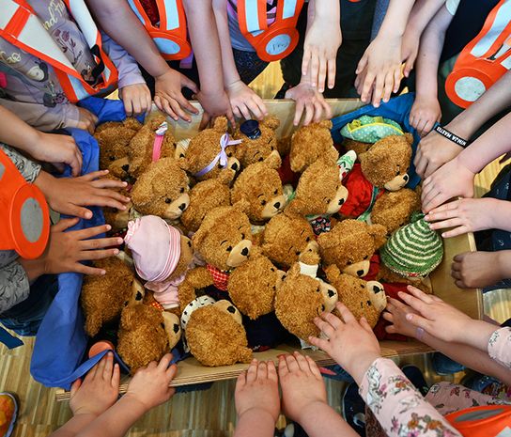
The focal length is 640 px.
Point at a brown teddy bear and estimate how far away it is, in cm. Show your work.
Position in the image: (303, 298)
Edge pixels: (298, 336), (311, 253)
Size in pixels = sqrt((311 - 298)^2 + (336 - 253)^2) = 84 px
Real size: about 15.4 cm
Depth = focal length * real size / size in pixels = 640 * 15.4 / 84 = 117.3 cm
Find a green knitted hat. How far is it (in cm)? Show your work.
Position in the image: (413, 249)
Edge pixels: (389, 268), (435, 232)
Size in pixels = sqrt((435 - 389)^2 + (268 - 232)^2) = 58 px
Real size: about 11.3 cm
Depth = focal length * real size / size in pixels = 640 * 11.3 / 58 = 124.7 cm
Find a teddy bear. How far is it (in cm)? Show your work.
Position in the image: (160, 257)
Edge pixels: (145, 215), (178, 307)
Size in pixels = sqrt((178 - 145)^2 + (307 - 215)^2) = 98 px
Real size: about 18.1 cm
Depth = focal length * real size / size in pixels = 640 * 18.1 / 98 = 118.2 cm
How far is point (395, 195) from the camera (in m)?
1.301
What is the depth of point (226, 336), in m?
1.168
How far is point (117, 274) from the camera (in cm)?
118.1
